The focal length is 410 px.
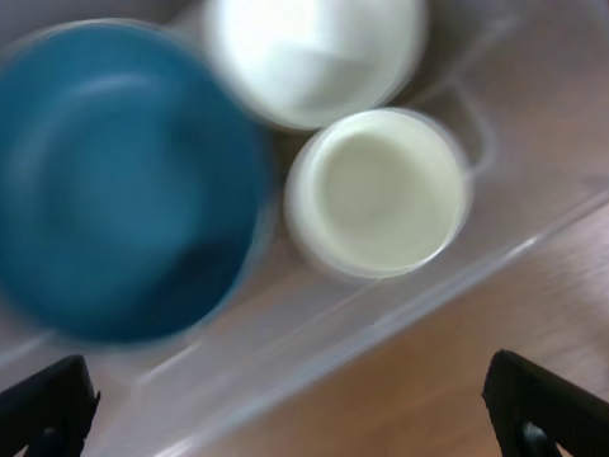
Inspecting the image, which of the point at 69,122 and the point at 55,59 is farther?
the point at 69,122

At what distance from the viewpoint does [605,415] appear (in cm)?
6.5

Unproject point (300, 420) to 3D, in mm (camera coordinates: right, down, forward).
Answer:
(-4, 163, 349)

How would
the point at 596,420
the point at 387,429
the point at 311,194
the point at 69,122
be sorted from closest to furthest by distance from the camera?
the point at 596,420
the point at 311,194
the point at 69,122
the point at 387,429

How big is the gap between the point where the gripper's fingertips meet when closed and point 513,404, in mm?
48

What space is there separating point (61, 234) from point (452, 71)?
0.314 meters

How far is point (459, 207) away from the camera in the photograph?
19.5 centimetres

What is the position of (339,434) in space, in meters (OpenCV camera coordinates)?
(0.030, 0.176, 0.349)

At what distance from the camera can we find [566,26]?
30.4 centimetres

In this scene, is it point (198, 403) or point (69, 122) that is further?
point (198, 403)

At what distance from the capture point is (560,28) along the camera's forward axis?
30.4 cm

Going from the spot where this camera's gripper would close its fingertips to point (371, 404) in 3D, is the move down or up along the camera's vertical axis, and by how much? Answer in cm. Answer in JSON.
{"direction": "down", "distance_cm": 11.3}

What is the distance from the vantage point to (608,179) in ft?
1.040

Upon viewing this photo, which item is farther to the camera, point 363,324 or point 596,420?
point 363,324

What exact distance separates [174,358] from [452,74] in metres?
0.317

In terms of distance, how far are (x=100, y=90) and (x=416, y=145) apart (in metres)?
0.219

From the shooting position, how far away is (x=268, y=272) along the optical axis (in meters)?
0.332

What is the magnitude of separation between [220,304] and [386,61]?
19.1 centimetres

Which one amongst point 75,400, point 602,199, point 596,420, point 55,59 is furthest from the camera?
point 602,199

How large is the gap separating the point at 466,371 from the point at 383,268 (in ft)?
0.643

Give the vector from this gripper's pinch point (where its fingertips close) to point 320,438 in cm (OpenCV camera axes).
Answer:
(1.7, 14.5, 25.5)

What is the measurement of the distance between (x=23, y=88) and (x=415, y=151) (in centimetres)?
24.7

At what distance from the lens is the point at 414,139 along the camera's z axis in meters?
0.193

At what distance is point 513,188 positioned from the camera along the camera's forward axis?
31.9 cm

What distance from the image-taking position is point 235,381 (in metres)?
0.345

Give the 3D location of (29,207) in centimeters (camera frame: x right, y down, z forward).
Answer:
(-19.9, -1.5, 29.1)

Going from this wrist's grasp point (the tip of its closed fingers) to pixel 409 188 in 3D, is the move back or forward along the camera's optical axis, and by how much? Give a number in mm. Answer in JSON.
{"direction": "forward", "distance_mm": 110}
